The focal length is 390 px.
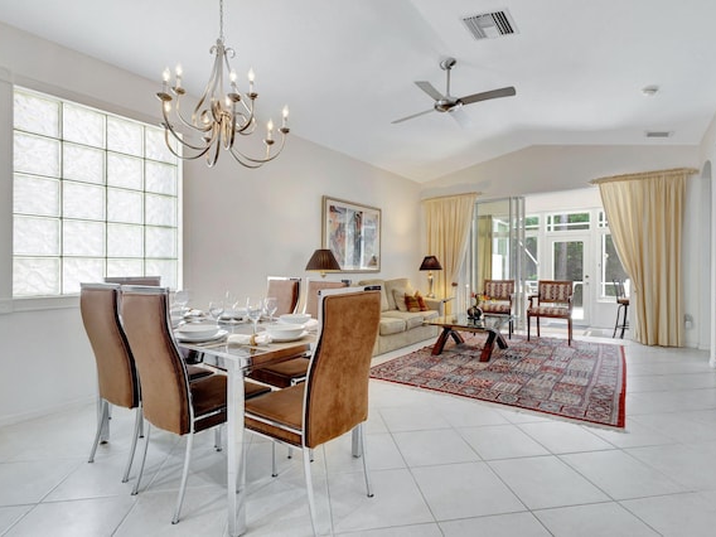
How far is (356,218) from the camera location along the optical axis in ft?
19.6

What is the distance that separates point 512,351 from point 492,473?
3.11m

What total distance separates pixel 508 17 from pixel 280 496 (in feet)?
11.5

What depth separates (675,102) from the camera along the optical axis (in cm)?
406

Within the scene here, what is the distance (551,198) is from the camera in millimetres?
7754

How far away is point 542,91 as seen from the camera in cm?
417

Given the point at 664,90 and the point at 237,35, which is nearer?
the point at 237,35

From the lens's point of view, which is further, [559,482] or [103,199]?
[103,199]

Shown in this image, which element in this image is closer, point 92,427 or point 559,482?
point 559,482

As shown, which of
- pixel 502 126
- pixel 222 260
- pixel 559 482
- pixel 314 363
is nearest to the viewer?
pixel 314 363

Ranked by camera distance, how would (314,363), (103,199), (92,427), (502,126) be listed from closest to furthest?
(314,363) → (92,427) → (103,199) → (502,126)

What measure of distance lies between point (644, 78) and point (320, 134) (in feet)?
11.5

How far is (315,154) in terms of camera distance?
5.22m

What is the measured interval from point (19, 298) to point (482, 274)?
6.48 metres

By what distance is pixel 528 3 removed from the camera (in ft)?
8.95

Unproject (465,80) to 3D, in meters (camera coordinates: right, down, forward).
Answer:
(1.12, -1.95, 4.02)

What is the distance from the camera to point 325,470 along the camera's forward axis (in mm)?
2183

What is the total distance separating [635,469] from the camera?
211 centimetres

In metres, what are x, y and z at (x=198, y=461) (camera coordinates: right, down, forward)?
(-0.92, 1.13, 2.31)

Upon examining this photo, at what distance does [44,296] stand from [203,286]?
1228 mm

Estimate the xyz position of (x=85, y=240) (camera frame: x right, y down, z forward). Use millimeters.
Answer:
(-2238, -233, 3291)

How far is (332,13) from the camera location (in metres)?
2.90

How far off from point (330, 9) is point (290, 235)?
257cm
